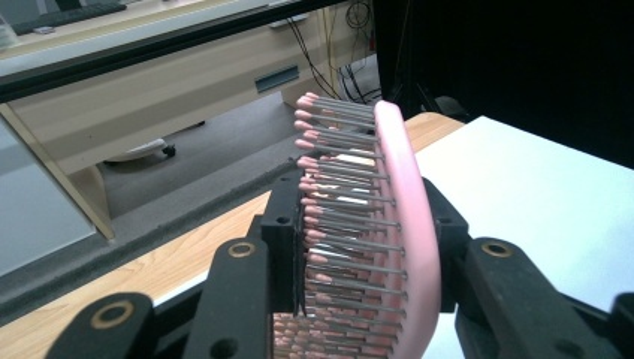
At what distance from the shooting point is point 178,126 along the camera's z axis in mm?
1308

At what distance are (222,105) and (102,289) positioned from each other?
3.625 ft

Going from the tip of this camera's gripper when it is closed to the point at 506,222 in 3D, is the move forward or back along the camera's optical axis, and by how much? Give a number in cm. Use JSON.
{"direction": "forward", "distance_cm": 21.5}

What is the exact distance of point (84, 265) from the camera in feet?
4.073

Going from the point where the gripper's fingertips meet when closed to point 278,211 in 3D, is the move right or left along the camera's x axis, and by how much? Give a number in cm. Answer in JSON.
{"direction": "left", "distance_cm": 2.0}

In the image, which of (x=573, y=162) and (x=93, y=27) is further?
(x=93, y=27)

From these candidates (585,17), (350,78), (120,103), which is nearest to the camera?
(585,17)

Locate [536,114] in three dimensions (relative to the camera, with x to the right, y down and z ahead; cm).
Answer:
(80.6, -24.0, 118.9)

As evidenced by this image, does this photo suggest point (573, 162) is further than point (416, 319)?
Yes

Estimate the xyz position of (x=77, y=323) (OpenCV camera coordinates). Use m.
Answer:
(-0.040, 0.024, 0.054)

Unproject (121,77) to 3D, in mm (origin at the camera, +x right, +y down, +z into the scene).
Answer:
(-678, -355, 1115)

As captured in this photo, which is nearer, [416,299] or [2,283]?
[416,299]

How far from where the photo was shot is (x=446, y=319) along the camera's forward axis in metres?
0.261

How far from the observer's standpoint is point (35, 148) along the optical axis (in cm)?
106.3

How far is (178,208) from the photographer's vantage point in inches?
56.80

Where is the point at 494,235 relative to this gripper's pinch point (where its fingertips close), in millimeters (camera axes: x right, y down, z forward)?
(164, 48, 203)

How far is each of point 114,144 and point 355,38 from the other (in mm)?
1148

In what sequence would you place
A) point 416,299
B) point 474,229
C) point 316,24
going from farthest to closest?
point 316,24 > point 474,229 > point 416,299

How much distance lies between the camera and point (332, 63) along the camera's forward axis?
1.558 metres

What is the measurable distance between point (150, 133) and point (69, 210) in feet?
1.307

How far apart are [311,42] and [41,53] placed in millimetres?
960

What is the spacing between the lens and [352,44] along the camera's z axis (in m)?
1.569

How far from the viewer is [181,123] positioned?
1.309 metres

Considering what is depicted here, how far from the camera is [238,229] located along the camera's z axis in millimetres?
403

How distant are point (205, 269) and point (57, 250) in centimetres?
124.4

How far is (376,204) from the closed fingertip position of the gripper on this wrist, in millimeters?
25

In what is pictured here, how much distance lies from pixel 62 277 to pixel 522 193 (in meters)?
1.503
